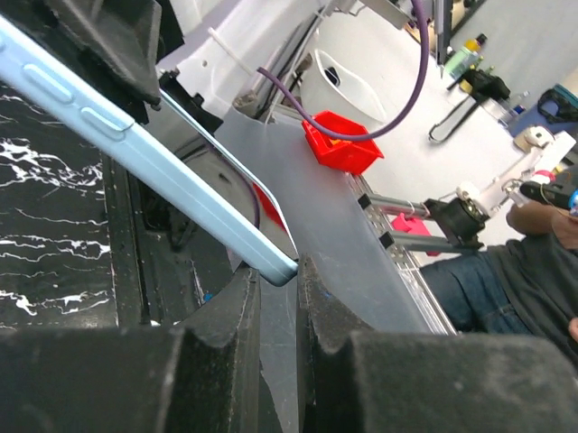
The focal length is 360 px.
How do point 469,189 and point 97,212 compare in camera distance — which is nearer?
point 97,212

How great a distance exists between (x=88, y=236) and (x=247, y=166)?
1.064 feet

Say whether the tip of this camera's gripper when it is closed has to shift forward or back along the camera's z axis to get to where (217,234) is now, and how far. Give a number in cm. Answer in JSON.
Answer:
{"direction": "back", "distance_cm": 3.2}

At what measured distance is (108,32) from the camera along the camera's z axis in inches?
4.77

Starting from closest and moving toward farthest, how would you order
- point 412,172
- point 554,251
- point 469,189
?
1. point 554,251
2. point 469,189
3. point 412,172

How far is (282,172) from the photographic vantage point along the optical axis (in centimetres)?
70.5

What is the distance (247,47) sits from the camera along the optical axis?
0.383 metres

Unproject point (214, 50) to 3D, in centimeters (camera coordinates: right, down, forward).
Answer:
(-7.4, -18.6, 38.6)

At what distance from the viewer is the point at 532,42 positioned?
2.175m

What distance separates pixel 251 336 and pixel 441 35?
66.4cm

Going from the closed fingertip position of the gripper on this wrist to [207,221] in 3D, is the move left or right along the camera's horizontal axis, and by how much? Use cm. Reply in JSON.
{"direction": "left", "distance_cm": 2.2}

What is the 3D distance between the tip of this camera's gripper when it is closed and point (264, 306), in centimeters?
33.3

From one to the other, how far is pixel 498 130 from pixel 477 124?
0.125 metres

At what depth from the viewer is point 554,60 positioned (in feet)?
6.824

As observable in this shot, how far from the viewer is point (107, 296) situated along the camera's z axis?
14.25 inches

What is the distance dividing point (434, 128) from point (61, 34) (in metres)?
2.467

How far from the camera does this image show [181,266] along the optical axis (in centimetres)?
43.8

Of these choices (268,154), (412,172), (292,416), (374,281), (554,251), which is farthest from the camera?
(412,172)

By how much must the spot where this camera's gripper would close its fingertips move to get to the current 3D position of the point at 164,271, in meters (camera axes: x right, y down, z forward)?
(-0.138, 0.045, 0.272)

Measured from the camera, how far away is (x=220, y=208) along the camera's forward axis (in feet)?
0.371

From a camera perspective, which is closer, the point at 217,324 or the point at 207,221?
the point at 217,324

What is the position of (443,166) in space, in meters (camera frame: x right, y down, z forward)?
(1.023, -0.336, 2.231)

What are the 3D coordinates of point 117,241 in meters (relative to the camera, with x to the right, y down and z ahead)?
(-0.192, 0.026, 0.411)

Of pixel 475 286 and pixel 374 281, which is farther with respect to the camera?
pixel 475 286

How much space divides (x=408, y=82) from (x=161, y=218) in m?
2.417

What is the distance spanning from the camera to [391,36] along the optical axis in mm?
2540

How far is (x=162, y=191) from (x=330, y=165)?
756mm
